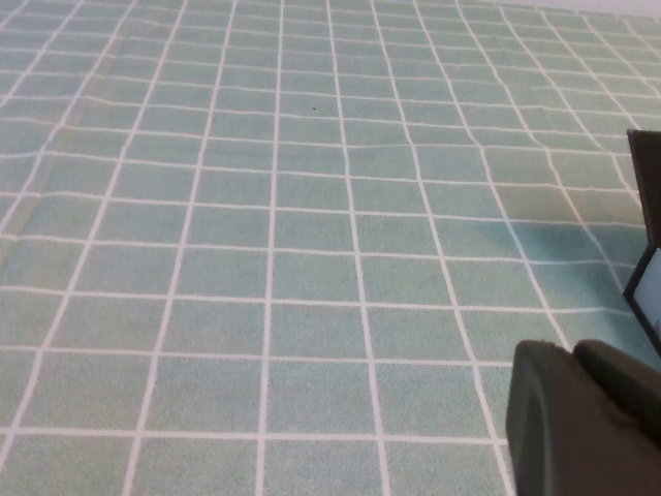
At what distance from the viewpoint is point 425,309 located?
0.32 m

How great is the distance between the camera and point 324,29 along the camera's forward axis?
2.001ft

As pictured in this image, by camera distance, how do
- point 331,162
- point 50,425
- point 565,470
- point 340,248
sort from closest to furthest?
point 565,470, point 50,425, point 340,248, point 331,162

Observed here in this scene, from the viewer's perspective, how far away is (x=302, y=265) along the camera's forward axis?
1.102 ft

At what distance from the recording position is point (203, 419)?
0.26 m

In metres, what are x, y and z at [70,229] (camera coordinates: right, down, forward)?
(-0.139, -0.014, 0.342)

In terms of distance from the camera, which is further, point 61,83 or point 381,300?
point 61,83

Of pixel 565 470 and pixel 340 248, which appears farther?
pixel 340 248

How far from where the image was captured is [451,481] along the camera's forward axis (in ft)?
0.80

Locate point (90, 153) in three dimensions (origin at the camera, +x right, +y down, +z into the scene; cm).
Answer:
(-15.1, -6.6, 40.2)

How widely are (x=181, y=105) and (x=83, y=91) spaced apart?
7.4cm

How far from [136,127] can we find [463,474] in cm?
31.4

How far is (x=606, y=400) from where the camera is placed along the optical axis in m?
0.09

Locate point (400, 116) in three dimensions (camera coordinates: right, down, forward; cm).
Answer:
(5.7, -10.8, 48.2)

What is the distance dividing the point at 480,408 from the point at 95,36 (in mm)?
459

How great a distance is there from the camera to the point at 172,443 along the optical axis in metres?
0.25

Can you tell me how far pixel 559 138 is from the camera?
0.47m

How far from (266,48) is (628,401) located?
52.3 cm

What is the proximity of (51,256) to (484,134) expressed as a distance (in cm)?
31.3

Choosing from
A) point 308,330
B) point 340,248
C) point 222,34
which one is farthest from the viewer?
point 222,34

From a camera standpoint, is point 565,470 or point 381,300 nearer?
point 565,470

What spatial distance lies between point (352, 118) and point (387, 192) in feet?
0.32

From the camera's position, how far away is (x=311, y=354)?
0.29m
